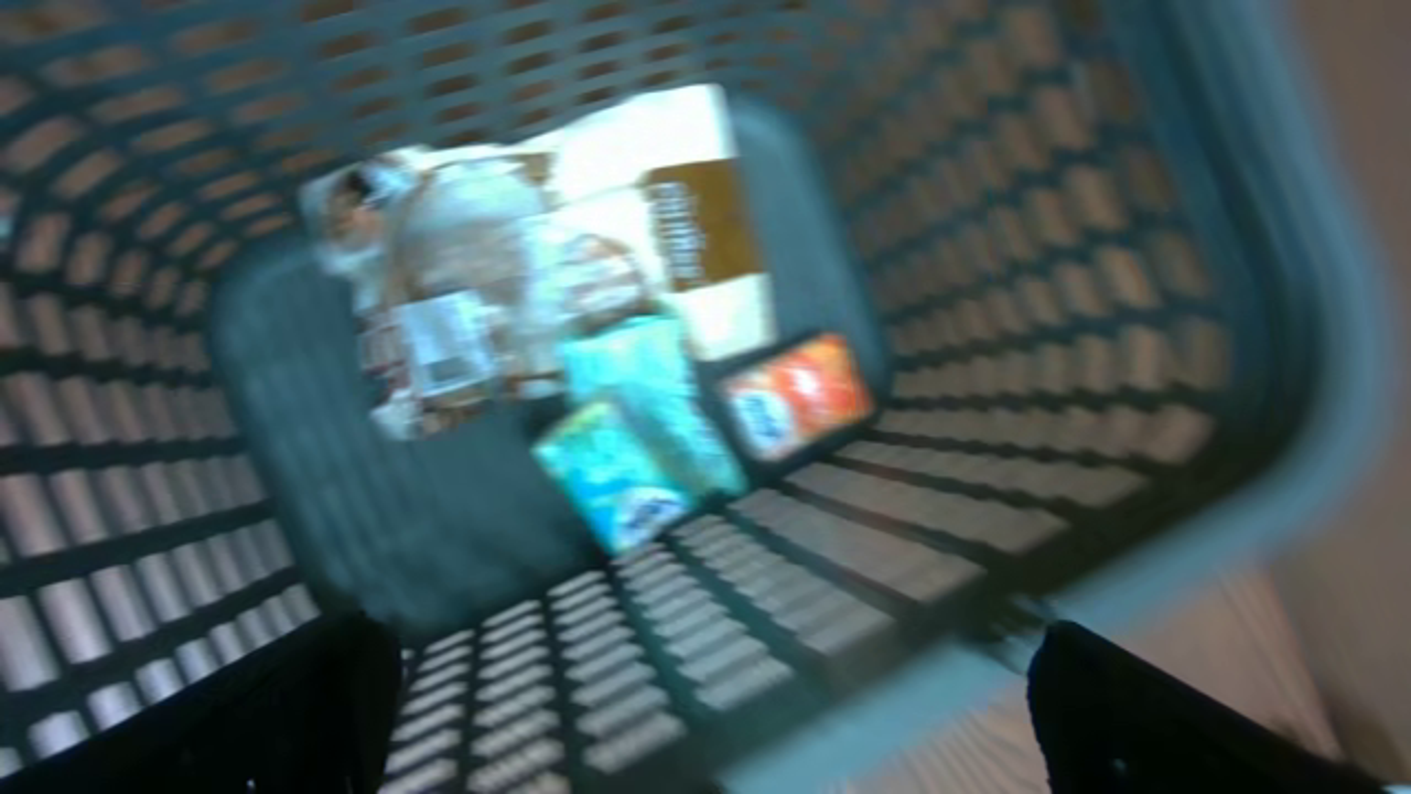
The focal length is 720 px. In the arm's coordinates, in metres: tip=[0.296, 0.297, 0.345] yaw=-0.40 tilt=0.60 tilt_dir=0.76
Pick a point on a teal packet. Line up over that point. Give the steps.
Teal packet: at (596, 455)
Where the gripper would land: (554, 504)
Error right in the picture ≈ 0.017 m
Error up in the picture ≈ 0.029 m
Picture right, in the arm's axes = (cos(yaw), sin(yaw)) = (cos(-0.40), sin(-0.40)) = (0.921, -0.389)
Picture up, in the arm's axes = (-sin(yaw), cos(yaw)) = (0.389, 0.921)
Move = error right · picture right + error up · picture up = 0.017 · (0.921, -0.389) + 0.029 · (0.389, 0.921) = (0.027, 0.020) m
Target = tip + move = (0.296, 0.297) + (0.027, 0.020) = (0.323, 0.317) m
Length of the move = √(0.027² + 0.020²) = 0.034 m
Lined up before the move (within 0.02 m)? 0.034 ≥ 0.02, so no
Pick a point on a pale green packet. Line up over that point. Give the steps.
Pale green packet: at (629, 362)
Where the gripper would land: (554, 504)
Error right in the picture ≈ 0.035 m
Error up in the picture ≈ 0.079 m
Picture right, in the arm's axes = (cos(yaw), sin(yaw)) = (cos(-0.40), sin(-0.40)) = (0.921, -0.389)
Picture up, in the arm's axes = (-sin(yaw), cos(yaw)) = (0.389, 0.921)
Move = error right · picture right + error up · picture up = 0.035 · (0.921, -0.389) + 0.079 · (0.389, 0.921) = (0.063, 0.059) m
Target = tip + move = (0.296, 0.297) + (0.063, 0.059) = (0.359, 0.356) m
Length of the move = √(0.063² + 0.059²) = 0.086 m
Lined up before the move (within 0.02 m)? 0.086 ≥ 0.02, so no
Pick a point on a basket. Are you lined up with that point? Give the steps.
Basket: at (1061, 294)
Where the gripper would land: (554, 504)
Error right in the picture ≈ 0.205 m
Error up in the picture ≈ 0.101 m
Picture right, in the arm's axes = (cos(yaw), sin(yaw)) = (cos(-0.40), sin(-0.40)) = (0.921, -0.389)
Picture up, in the arm's axes = (-sin(yaw), cos(yaw)) = (0.389, 0.921)
Move = error right · picture right + error up · picture up = 0.205 · (0.921, -0.389) + 0.101 · (0.389, 0.921) = (0.228, 0.013) m
Target = tip + move = (0.296, 0.297) + (0.228, 0.013) = (0.524, 0.310) m
Length of the move = √(0.228² + 0.013²) = 0.228 m
Lined up (within 0.02 m)? 0.228 ≥ 0.02, so no
